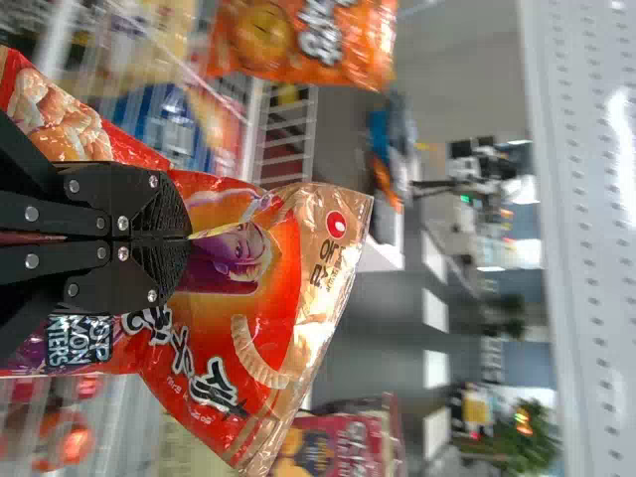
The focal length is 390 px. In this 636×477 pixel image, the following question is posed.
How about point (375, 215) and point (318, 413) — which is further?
point (375, 215)

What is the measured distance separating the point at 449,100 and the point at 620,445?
1979mm

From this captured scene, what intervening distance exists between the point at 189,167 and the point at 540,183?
0.381 m

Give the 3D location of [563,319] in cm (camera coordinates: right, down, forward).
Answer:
(20.0, 6.9, 32.2)

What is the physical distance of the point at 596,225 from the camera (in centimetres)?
33.0

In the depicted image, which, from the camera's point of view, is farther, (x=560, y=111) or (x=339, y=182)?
(x=339, y=182)

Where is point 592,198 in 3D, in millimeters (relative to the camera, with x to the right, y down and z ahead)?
(235, -33, 337)

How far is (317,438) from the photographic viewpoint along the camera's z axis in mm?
349

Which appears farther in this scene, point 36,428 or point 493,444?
point 493,444

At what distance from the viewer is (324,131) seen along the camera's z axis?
3.969 ft

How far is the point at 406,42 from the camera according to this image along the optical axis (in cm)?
178.5

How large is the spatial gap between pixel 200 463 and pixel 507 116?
2.171m

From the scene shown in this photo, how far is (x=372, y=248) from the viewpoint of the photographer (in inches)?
70.15

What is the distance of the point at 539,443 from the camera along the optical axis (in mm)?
6075

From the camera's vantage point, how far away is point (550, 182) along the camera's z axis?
13.97 inches

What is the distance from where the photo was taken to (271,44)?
45.2 centimetres

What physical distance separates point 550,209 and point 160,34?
1.728 ft
